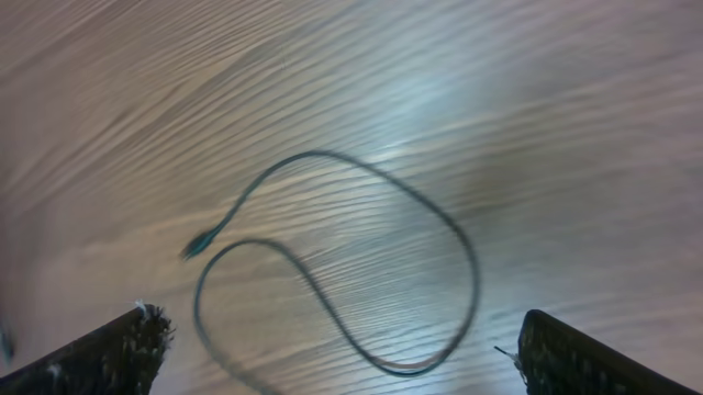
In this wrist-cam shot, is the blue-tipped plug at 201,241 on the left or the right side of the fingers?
left
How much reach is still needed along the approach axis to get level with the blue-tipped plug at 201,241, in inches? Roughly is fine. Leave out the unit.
10
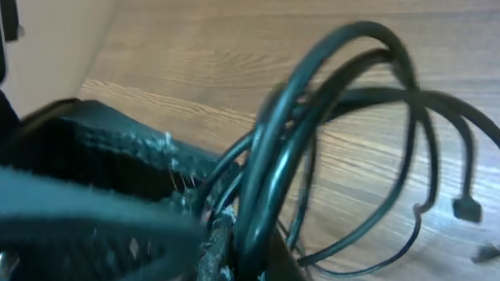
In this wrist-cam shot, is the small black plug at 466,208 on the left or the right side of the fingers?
right
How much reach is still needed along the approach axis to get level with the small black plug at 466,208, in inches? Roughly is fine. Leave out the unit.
9
